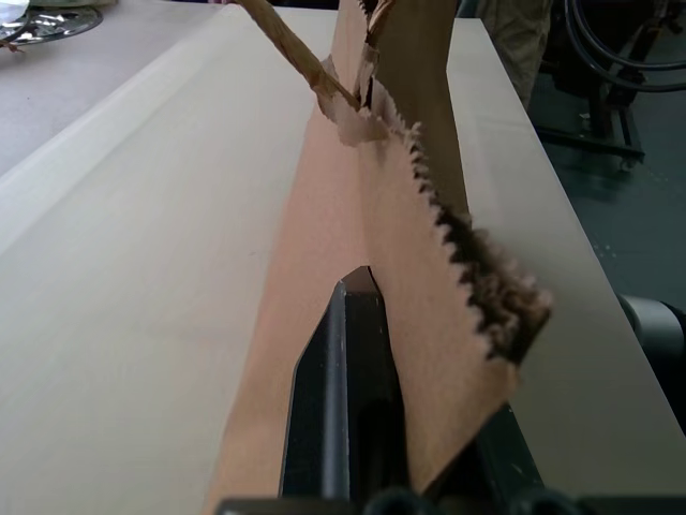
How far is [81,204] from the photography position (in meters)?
0.24

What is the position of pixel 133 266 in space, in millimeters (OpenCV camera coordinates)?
(-101, 3, 204)

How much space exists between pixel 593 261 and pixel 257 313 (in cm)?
17.7

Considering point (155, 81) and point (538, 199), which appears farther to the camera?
point (155, 81)

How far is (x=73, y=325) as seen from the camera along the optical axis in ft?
0.59

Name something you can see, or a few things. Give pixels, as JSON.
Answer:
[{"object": "paper bag", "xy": [429, 215]}]

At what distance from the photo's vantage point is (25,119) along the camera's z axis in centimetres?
32.1

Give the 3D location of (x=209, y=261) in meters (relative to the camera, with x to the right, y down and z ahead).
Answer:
(-0.065, 0.001, 0.208)

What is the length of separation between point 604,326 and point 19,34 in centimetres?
61.9

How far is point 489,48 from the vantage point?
461 mm

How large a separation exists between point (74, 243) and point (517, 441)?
22.9 centimetres

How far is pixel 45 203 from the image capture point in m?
0.24

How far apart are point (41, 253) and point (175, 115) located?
0.523 feet

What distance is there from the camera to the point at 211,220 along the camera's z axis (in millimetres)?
229

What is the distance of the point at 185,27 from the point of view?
49.6cm

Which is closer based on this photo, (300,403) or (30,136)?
(300,403)

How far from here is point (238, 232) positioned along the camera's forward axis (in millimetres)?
223

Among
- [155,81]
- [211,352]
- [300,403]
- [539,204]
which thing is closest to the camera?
[300,403]
